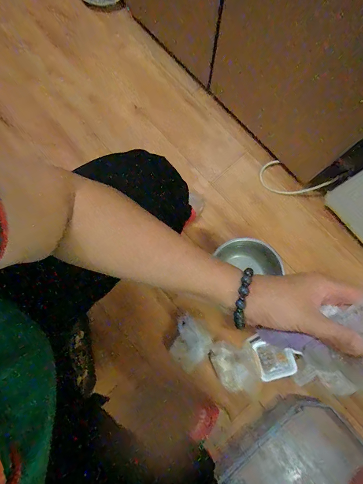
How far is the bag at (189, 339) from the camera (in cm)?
77.1
